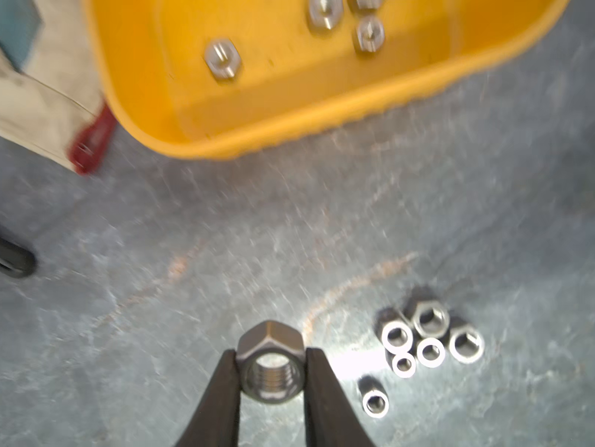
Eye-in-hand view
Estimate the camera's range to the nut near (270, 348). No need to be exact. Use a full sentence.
The depth of the nut near (270, 348) is 3 inches.
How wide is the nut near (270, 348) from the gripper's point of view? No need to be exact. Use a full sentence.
The nut near (270, 348) is approximately 1 inch in width.
